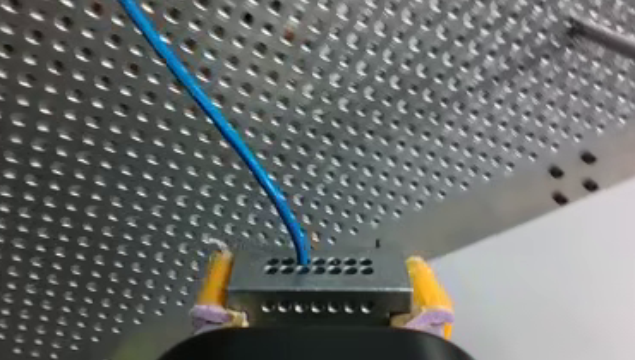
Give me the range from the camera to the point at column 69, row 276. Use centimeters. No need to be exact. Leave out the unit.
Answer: 40
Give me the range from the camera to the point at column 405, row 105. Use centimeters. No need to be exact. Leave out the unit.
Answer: 39
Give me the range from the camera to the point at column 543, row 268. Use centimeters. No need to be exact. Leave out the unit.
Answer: 50
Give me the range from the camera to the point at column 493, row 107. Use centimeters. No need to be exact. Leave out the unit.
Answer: 40
